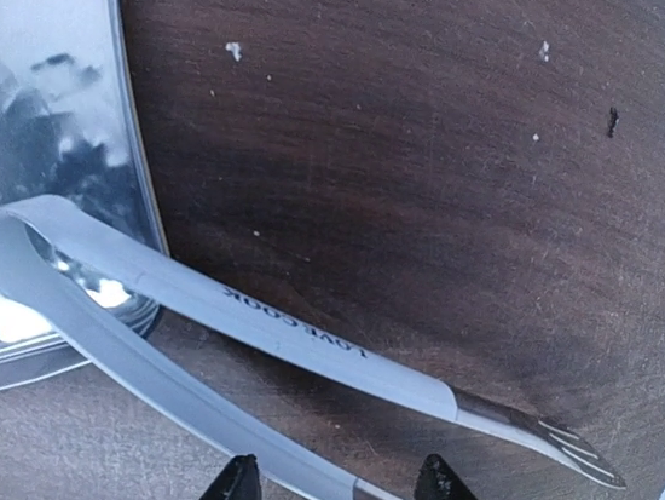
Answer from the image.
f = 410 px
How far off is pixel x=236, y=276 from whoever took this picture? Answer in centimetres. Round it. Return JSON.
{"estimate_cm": 12}
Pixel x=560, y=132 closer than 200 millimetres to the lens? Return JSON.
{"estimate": true}
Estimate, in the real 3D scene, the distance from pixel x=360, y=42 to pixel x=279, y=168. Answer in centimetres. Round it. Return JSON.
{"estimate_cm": 5}
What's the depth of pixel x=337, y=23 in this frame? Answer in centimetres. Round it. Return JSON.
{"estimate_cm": 11}
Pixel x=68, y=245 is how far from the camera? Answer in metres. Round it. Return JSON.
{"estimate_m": 0.08}
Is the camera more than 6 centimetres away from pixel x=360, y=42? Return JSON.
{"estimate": true}
